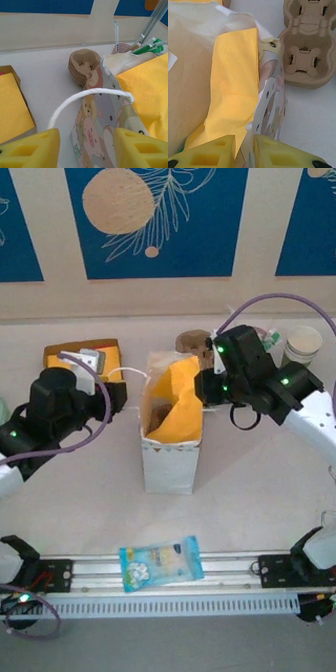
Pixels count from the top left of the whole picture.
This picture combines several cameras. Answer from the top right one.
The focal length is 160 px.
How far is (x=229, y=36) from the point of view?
0.13 m

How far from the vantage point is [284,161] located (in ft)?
0.24

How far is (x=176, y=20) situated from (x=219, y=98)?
0.09m

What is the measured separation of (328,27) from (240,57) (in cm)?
22.6

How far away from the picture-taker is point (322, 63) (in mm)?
295

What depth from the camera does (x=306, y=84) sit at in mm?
277

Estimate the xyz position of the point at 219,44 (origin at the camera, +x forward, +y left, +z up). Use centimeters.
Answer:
(13.5, 2.7, 3.3)

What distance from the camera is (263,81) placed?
10.1 centimetres

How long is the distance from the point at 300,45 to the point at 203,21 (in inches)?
8.90

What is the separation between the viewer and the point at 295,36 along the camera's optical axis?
1.012 feet

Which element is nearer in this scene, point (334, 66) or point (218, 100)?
point (218, 100)

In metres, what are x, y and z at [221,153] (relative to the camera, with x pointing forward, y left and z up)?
(0.069, 0.013, -0.030)

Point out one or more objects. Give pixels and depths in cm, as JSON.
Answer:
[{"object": "carrier", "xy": [312, 35], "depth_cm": 29.3}]

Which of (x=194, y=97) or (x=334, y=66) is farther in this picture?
(x=334, y=66)

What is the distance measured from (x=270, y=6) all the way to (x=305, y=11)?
108mm

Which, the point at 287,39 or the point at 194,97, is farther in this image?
the point at 287,39

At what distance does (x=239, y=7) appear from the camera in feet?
1.44

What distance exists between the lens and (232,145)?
0.08m
